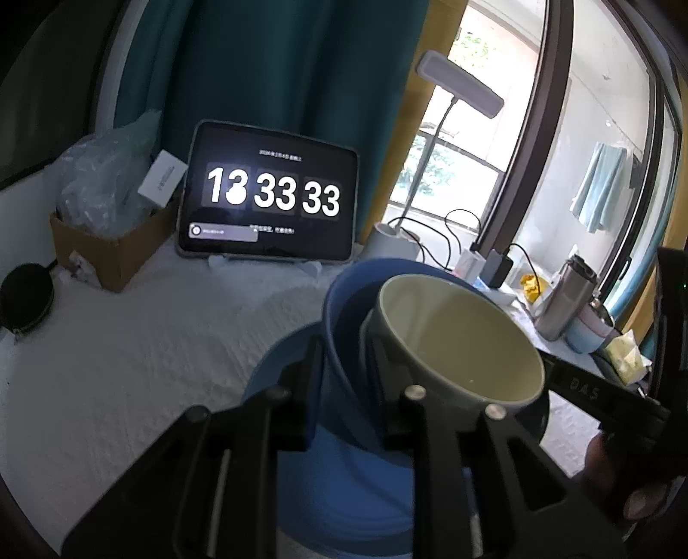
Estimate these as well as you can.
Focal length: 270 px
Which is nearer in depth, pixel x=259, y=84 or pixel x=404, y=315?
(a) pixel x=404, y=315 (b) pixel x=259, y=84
(a)
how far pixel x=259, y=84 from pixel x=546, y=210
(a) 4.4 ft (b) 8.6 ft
(b)
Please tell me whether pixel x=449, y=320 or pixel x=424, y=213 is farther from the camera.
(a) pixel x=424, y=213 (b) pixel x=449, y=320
(a)
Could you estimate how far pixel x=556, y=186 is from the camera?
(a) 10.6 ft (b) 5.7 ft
(b)
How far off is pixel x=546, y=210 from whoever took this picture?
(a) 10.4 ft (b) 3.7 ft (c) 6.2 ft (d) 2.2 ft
(c)
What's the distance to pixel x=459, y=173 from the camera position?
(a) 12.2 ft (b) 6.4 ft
(b)
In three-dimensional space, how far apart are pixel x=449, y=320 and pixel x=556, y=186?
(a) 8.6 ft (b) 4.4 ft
(a)
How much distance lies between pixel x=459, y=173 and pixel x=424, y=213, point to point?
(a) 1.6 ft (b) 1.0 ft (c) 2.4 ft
(a)
